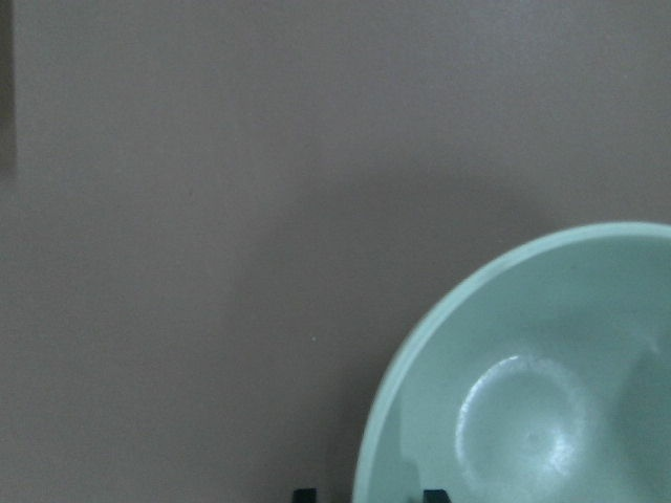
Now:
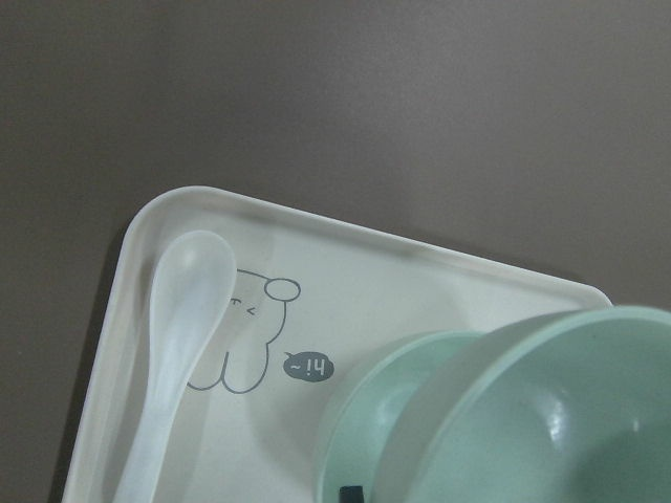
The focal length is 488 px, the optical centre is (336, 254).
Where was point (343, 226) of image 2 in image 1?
out of view
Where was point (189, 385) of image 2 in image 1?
out of view
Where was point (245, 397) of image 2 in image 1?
out of view
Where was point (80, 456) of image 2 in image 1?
out of view
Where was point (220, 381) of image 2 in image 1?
out of view
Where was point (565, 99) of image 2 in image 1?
out of view
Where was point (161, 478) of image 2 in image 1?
out of view
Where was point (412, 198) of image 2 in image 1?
out of view
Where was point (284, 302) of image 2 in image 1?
out of view
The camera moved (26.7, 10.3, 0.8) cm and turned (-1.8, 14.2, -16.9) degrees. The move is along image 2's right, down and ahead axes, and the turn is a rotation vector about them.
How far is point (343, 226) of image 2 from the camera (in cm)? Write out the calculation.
Match in image 1: out of view, so can't triangulate
Depth by eye ≈ 26.0 cm
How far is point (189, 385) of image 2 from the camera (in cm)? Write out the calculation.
Match in image 1: out of view, so can't triangulate
Depth by eye ≈ 24.2 cm
